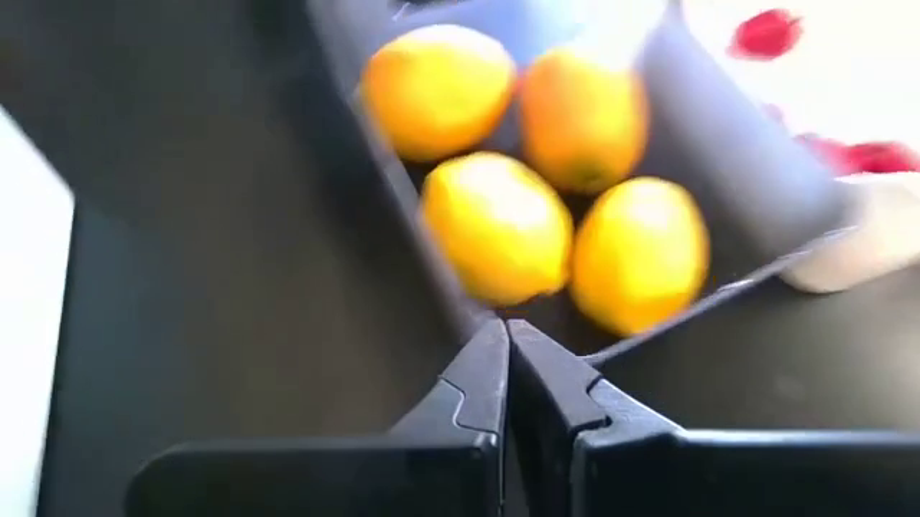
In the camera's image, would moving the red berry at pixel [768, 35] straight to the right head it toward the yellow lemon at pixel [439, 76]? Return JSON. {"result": "no"}
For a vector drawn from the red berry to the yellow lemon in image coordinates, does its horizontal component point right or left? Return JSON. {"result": "left"}
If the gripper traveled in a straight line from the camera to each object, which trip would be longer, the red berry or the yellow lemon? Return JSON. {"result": "the red berry"}
